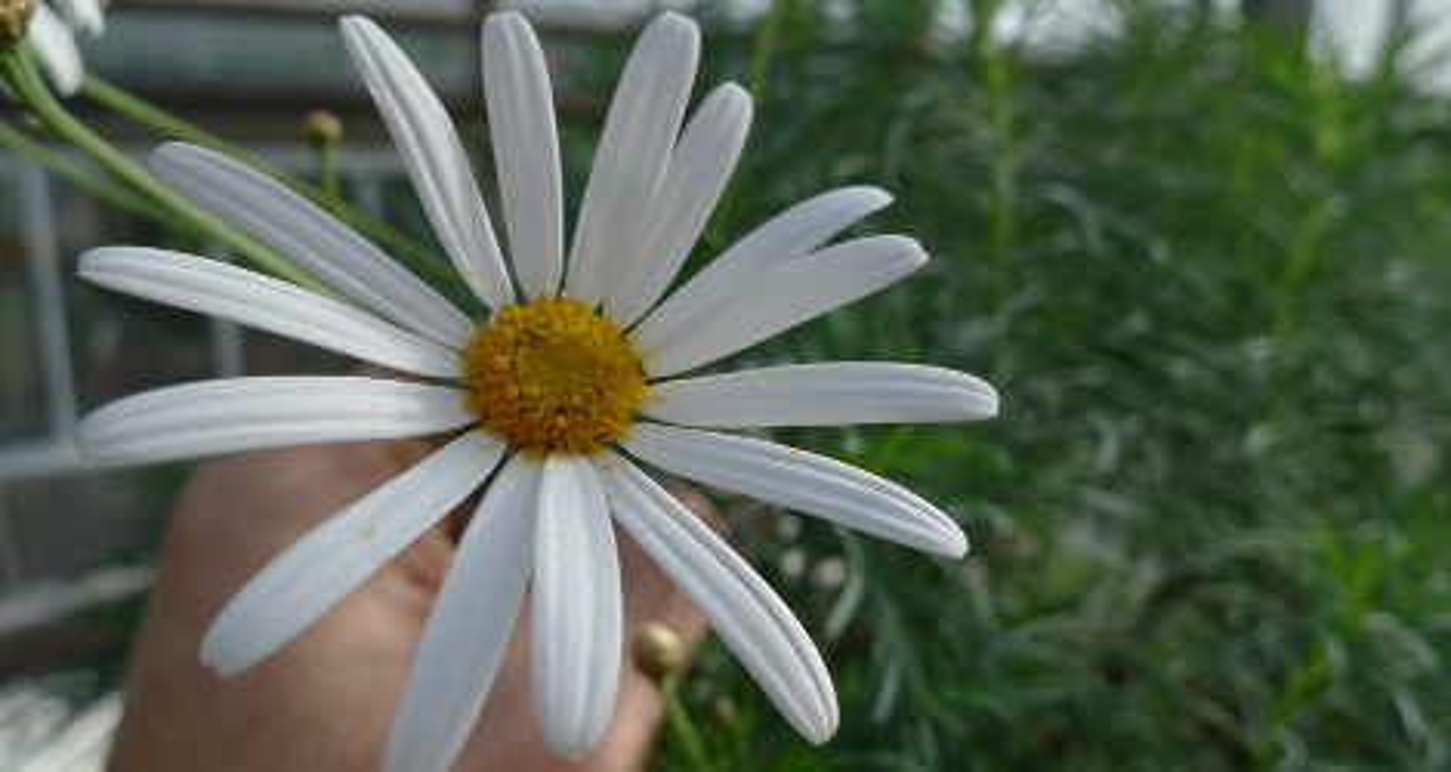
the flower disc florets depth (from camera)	5 in
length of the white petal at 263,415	1 in
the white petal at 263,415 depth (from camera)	4 in
